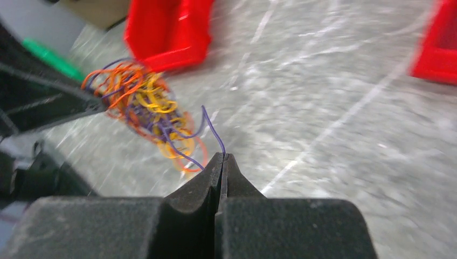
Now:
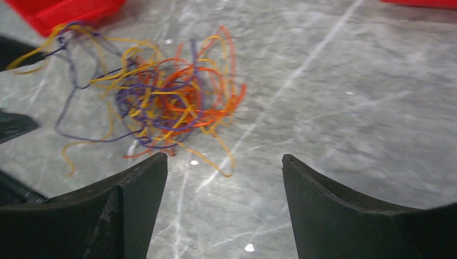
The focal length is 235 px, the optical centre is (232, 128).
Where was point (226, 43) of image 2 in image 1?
[279, 95]
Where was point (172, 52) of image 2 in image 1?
[235, 96]
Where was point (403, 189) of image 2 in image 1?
[435, 242]
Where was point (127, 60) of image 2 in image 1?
[198, 98]
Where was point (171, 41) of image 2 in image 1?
[236, 88]
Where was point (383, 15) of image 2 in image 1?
[413, 88]
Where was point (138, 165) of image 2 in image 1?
on the gripper
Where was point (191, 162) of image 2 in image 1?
hidden
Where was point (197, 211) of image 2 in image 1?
hidden
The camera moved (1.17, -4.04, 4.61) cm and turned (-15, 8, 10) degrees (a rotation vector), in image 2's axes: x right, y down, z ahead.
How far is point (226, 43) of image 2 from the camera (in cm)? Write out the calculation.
Match in image 1: (279, 95)
Lens distortion: small
Without the rotation = (279, 95) rotated by (15, -8, -10) degrees = (236, 24)
Disparity in y = 24 - 43 = -19 px
Pixels from centre = 24 - 128 = -104 px
Depth = (focal length * move down - pixels from centre * move ahead) / disparity = (235 * (-4.04) - (-104) * 4.61) / (-19) = (-949.4 - (-479.44)) / (-19) = -469.96 / (-19) = 24.7 cm
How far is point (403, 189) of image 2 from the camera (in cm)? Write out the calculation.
Match in image 1: (435, 242)
Lens distortion: small
Without the rotation = (435, 242) rotated by (15, -8, -10) degrees = (382, 139)
Disparity in y = 139 - 189 = -50 px
Pixels from centre = 139 - 128 = 11 px
Depth = (focal length * move down - pixels from centre * move ahead) / disparity = (235 * (-4.04) - 11 * 4.61) / (-50) = (-949.4 - 50.71) / (-50) = -1000.11 / (-50) = 20.0 cm
